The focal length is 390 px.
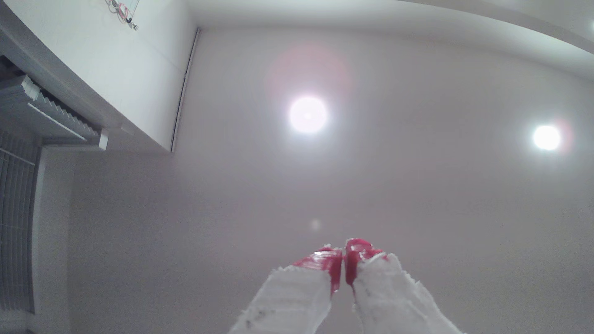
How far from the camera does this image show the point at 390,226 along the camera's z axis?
1048 mm

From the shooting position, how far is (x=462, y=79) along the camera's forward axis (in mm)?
1107

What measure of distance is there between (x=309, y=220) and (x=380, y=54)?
1.808ft

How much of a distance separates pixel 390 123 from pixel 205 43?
645mm

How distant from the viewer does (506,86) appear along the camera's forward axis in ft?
3.614

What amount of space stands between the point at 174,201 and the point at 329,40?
2.249 ft

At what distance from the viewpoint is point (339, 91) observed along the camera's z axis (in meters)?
1.109

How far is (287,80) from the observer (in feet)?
3.665

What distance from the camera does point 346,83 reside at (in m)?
1.112

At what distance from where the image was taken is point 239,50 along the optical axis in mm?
1135

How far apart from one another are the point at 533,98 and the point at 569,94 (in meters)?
0.208

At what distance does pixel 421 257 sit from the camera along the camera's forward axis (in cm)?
103.2

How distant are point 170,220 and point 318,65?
646 mm

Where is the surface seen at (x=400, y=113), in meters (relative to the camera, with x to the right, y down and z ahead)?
(0.260, -0.180, 1.095)

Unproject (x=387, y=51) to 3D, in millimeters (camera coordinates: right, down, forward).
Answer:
(234, -386, 1125)

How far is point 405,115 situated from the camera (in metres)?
1.094

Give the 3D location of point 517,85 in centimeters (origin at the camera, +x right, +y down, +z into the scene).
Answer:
(70.5, -30.7, 110.1)

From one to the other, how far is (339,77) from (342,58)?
66 mm
